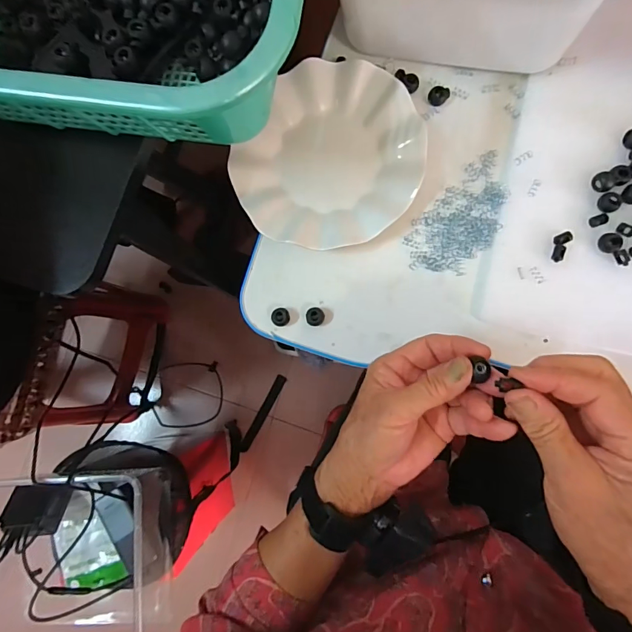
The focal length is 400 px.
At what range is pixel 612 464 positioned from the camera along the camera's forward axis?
22.3cm

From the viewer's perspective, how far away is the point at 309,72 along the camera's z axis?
39.6cm

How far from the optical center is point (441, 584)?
33.1 cm

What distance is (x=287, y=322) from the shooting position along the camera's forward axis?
38.4 centimetres

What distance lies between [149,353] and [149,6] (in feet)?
2.968

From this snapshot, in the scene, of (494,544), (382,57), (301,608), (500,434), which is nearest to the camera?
(500,434)

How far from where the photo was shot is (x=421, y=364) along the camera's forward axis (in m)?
0.301

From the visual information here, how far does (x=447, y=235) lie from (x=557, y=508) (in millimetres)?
241

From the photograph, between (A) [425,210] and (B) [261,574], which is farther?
(A) [425,210]

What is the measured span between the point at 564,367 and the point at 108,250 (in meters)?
0.339

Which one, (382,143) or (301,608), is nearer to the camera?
(301,608)

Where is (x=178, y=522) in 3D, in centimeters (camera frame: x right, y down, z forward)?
(-24.4, 36.7, 71.1)

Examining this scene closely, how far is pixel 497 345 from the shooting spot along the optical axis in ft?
1.215

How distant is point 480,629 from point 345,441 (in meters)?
0.175

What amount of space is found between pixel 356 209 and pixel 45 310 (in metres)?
0.577

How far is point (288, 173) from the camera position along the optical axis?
15.84 inches

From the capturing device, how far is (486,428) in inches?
10.28

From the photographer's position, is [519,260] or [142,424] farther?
[142,424]

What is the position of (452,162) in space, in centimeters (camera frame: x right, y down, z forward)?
(13.4, -15.0, 39.2)

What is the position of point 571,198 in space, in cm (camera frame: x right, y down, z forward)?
(23.4, -10.8, 36.6)

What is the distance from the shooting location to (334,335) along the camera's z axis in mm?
387

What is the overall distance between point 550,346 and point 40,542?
2.780 feet

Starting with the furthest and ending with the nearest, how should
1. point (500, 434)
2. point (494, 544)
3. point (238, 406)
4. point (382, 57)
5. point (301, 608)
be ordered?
point (238, 406) > point (382, 57) > point (494, 544) > point (301, 608) > point (500, 434)
